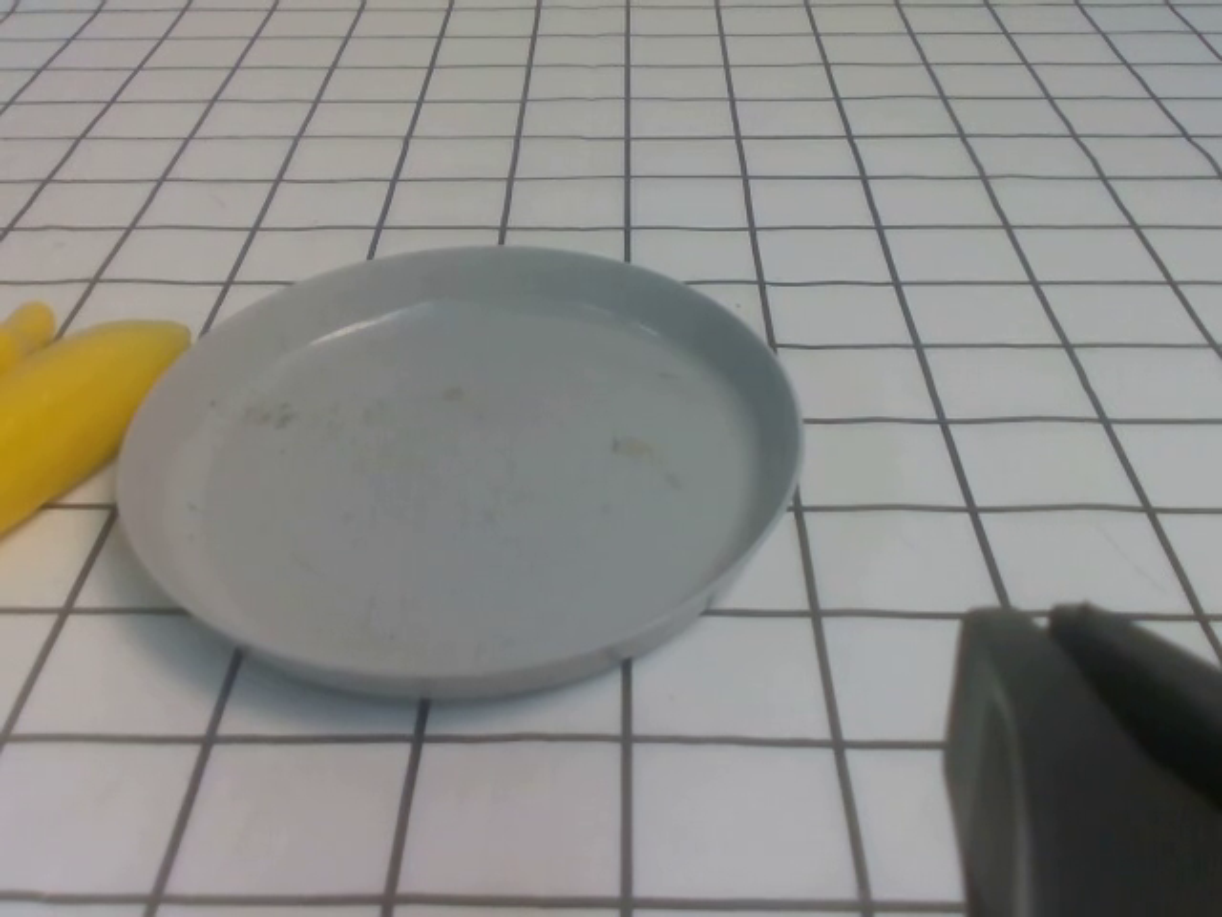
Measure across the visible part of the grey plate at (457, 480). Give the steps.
True span: about 19.2 cm
Opposite edges: (117, 472), (797, 472)
Span in pixels = 797 - 117 = 680 px
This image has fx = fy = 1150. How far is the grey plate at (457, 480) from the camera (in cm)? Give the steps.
Distance = focal length * true span / span in pixels = 1150 * 19.2 / 680 = 32.5 cm
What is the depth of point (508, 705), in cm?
29.0
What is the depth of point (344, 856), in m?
0.258
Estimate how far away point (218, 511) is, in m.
0.338
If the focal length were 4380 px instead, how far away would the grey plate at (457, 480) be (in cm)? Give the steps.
Distance = focal length * true span / span in pixels = 4380 * 19.2 / 680 = 123.7 cm
